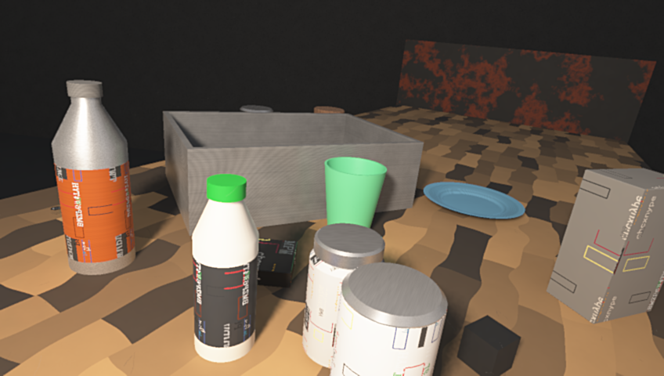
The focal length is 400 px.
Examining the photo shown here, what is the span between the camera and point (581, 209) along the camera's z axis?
0.447m

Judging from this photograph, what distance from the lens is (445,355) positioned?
37.1cm

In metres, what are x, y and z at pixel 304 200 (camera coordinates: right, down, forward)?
(-0.042, 0.018, 0.605)

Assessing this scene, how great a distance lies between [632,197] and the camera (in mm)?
397

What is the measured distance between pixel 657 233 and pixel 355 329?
37.9 cm

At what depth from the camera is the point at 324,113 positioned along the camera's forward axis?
862mm

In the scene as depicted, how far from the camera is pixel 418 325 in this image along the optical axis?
0.221 metres

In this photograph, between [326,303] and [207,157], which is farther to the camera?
[207,157]

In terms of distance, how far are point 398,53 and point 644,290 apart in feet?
8.022

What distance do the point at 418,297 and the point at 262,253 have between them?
0.269 m

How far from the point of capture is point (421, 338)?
0.225 m

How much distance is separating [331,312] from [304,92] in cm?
261.5

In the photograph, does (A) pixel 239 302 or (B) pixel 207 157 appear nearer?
(A) pixel 239 302

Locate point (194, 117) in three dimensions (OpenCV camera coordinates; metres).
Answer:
(-0.251, -0.130, 0.733)

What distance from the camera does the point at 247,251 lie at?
0.313 meters

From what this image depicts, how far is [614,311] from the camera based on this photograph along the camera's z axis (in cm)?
44.4

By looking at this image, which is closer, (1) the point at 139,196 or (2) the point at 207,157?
(2) the point at 207,157
